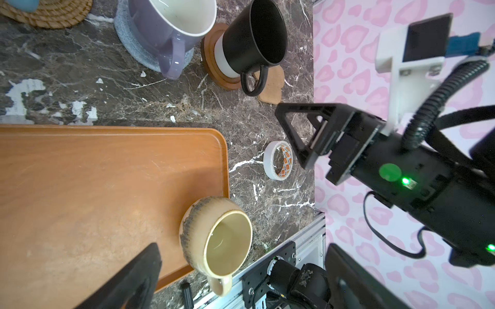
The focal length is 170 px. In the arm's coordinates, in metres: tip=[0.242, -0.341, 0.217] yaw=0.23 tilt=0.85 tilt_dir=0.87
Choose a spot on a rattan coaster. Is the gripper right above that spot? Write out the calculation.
Rattan coaster: at (57, 14)
Going straight down, the gripper lands at: (141, 193)
Error right in the image ~ -0.080 m
Error up in the image ~ 0.193 m
Image right, in the arm's axes = (cos(yaw), sin(yaw)) = (cos(0.23), sin(0.23)) = (0.974, 0.228)
Image up, in the arm's axes = (-sin(yaw), cos(yaw)) = (-0.228, 0.974)
Move = error right * image right + error up * image up = -0.080 * (0.974, 0.228) + 0.193 * (-0.228, 0.974) = (-0.122, 0.170) m
Goal = tip + move = (0.242, -0.341) + (-0.122, 0.170) = (0.120, -0.171) m
Distance to move = sqrt((-0.122)**2 + 0.170**2) = 0.209 m
Lined up (within 0.02 m)? 0.209 >= 0.02, so no
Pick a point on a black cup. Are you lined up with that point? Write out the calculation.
Black cup: at (248, 56)
Going straight down, the gripper lands at: (141, 193)
Error right in the image ~ 0.121 m
Error up in the image ~ 0.187 m
Image right, in the arm's axes = (cos(yaw), sin(yaw)) = (cos(0.23), sin(0.23)) = (0.974, 0.228)
Image up, in the arm's axes = (-sin(yaw), cos(yaw)) = (-0.228, 0.974)
Move = error right * image right + error up * image up = 0.121 * (0.974, 0.228) + 0.187 * (-0.228, 0.974) = (0.075, 0.210) m
Goal = tip + move = (0.242, -0.341) + (0.075, 0.210) = (0.317, -0.131) m
Distance to move = sqrt(0.075**2 + 0.210**2) = 0.223 m
Lined up (within 0.02 m)? 0.223 >= 0.02, so no
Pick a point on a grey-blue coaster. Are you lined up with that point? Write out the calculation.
Grey-blue coaster: at (140, 54)
Going straight down, the gripper lands at: (141, 193)
Error right in the image ~ -0.002 m
Error up in the image ~ 0.180 m
Image right, in the arm's axes = (cos(yaw), sin(yaw)) = (cos(0.23), sin(0.23)) = (0.974, 0.228)
Image up, in the arm's axes = (-sin(yaw), cos(yaw)) = (-0.228, 0.974)
Move = error right * image right + error up * image up = -0.002 * (0.974, 0.228) + 0.180 * (-0.228, 0.974) = (-0.043, 0.175) m
Goal = tip + move = (0.242, -0.341) + (-0.043, 0.175) = (0.199, -0.166) m
Distance to move = sqrt((-0.043)**2 + 0.175**2) = 0.180 m
Lined up (within 0.02 m)? 0.180 >= 0.02, so no
